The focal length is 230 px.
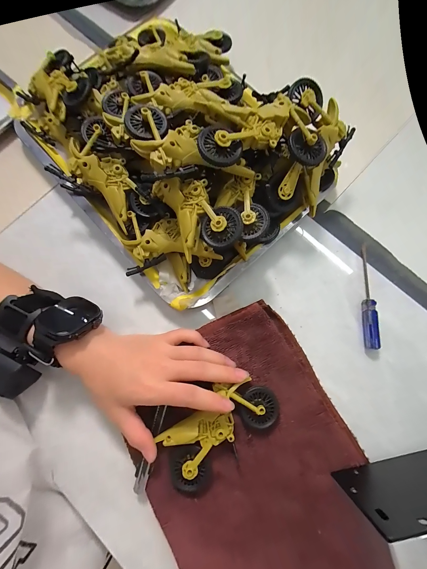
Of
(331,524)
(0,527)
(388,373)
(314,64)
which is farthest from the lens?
(314,64)

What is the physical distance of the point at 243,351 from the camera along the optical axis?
246 millimetres

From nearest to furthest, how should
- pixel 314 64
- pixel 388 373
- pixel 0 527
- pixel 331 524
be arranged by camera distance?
pixel 0 527 < pixel 331 524 < pixel 388 373 < pixel 314 64

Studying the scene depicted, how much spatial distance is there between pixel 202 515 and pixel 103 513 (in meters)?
0.10

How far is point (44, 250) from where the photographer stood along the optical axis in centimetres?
27.5

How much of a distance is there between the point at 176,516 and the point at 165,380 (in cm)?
13.0

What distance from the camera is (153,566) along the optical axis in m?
0.22

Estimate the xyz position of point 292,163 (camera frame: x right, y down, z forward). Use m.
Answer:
(0.078, -0.120, 0.229)

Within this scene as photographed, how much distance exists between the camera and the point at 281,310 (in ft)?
0.86

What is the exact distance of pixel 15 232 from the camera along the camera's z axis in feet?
0.92

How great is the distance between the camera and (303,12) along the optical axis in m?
0.32

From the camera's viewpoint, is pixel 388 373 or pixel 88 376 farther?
pixel 388 373

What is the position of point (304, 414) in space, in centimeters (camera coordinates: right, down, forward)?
(9.1, 13.0, 23.2)

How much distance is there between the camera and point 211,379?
0.710 ft

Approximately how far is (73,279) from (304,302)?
0.27 metres

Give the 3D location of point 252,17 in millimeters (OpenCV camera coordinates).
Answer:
(51, -345, 299)

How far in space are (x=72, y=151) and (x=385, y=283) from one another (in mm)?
365

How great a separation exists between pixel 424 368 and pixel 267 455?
189 mm

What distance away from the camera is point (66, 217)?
0.28 metres

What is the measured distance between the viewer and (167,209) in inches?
9.44

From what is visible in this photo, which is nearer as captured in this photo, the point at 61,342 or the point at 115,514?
the point at 61,342

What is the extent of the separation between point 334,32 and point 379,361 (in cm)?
49.5

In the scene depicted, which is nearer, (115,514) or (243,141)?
(243,141)
